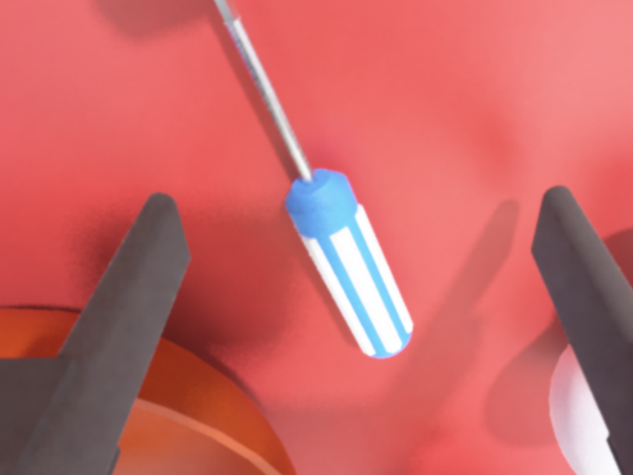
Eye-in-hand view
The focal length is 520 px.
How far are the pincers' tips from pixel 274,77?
Roughly 36 millimetres
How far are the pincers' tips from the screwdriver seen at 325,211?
Roughly 9 millimetres
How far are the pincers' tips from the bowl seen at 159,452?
Roughly 132 millimetres
